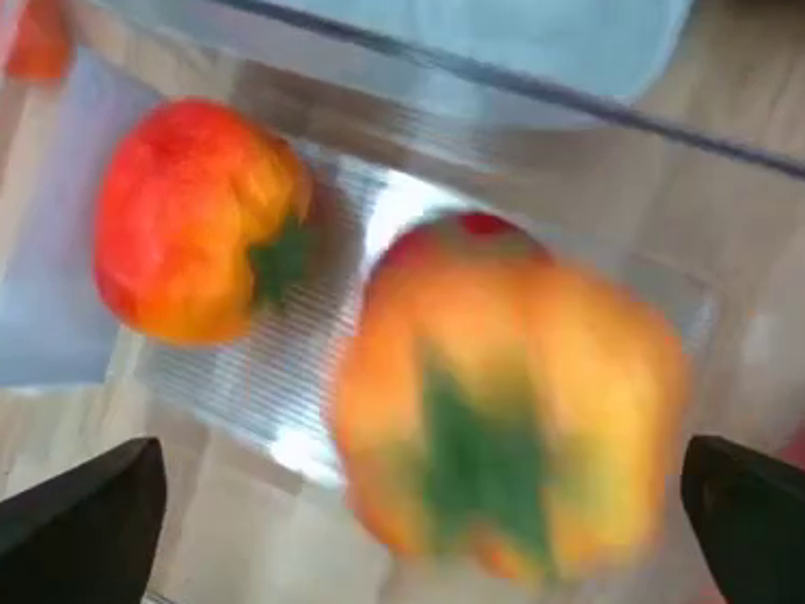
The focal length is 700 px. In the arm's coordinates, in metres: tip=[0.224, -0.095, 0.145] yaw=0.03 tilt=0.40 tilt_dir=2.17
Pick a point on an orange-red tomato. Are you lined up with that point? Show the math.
Orange-red tomato: pixel (203, 229)
Where the gripper would land: (449, 443)
Error right in the picture: about -0.078 m
Error up in the picture: about 0.054 m
Picture right, in the arm's axes = (cos(yaw), sin(yaw)) = (cos(0.03), sin(0.03)) = (1.000, 0.030)
Picture up, in the arm's axes = (-sin(yaw), cos(yaw)) = (-0.030, 1.000)
Move = error right * picture right + error up * picture up = -0.078 * (1.000, 0.030) + 0.054 * (-0.030, 1.000) = (-0.080, 0.052) m
Goal = tip + move = (0.224, -0.095) + (-0.080, 0.052) = (0.144, -0.043) m
Distance to move = sqrt((-0.080)^2 + 0.052^2) = 0.095 m
Lined up (within 0.02 m)? 0.095 >= 0.02, so no
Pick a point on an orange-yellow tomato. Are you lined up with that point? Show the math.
Orange-yellow tomato: pixel (514, 374)
Where the gripper would land: (449, 443)
Error right in the picture: about 0.013 m
Error up in the picture: about 0.015 m
Picture right, in the arm's axes = (cos(yaw), sin(yaw)) = (cos(0.03), sin(0.03)) = (1.000, 0.030)
Picture up, in the arm's axes = (-sin(yaw), cos(yaw)) = (-0.030, 1.000)
Move = error right * picture right + error up * picture up = 0.013 * (1.000, 0.030) + 0.015 * (-0.030, 1.000) = (0.013, 0.015) m
Goal = tip + move = (0.224, -0.095) + (0.013, 0.015) = (0.237, -0.080) m
Distance to move = sqrt(0.013^2 + 0.015^2) = 0.01985 m
Lined up (within 0.02 m)? 0.01985 < 0.02, so yes
